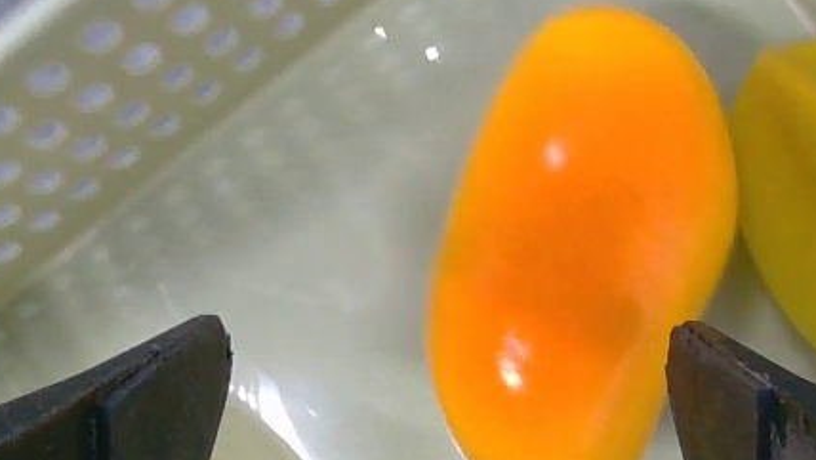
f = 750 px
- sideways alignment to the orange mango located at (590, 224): Right by 3 cm
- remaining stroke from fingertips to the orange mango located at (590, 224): 3 cm
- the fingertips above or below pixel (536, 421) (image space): Above
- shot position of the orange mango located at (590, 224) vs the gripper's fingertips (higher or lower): Higher
